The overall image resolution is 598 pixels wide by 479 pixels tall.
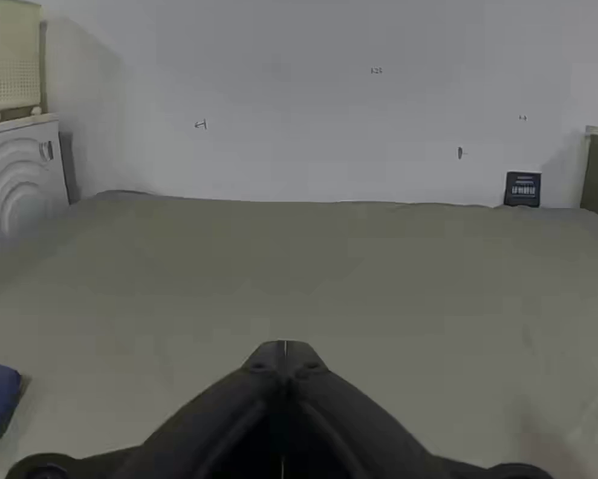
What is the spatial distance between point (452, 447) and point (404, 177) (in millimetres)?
1038

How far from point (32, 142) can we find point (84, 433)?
43.71 inches

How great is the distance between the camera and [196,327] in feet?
1.724

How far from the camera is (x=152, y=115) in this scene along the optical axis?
46.43 inches

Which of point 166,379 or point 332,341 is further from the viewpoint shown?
point 332,341

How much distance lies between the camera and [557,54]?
99.1 cm

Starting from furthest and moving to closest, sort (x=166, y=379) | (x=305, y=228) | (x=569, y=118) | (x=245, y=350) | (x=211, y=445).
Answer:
1. (x=569, y=118)
2. (x=305, y=228)
3. (x=245, y=350)
4. (x=166, y=379)
5. (x=211, y=445)

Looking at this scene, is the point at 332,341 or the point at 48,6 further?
the point at 48,6

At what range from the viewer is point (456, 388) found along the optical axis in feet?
1.342

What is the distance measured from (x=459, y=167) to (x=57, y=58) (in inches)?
67.87

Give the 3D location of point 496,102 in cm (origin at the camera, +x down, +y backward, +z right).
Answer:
(-50.1, -109.5, 75.8)

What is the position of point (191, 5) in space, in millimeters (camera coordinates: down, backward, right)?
(-841, -1009, -389)

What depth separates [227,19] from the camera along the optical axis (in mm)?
1031

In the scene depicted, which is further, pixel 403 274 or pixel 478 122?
pixel 478 122

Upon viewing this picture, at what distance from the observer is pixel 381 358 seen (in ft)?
1.557

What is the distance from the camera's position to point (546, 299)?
57.9cm

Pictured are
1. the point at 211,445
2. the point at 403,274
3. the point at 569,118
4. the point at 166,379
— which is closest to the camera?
the point at 211,445

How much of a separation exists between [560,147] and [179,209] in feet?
4.962

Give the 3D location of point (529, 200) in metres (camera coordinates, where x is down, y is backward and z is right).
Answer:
(-0.140, -1.223, 0.962)

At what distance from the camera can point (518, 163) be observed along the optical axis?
1179 mm

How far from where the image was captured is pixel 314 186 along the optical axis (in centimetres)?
125.4

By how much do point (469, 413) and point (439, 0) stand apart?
4.124 ft

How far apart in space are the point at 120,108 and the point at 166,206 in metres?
0.486
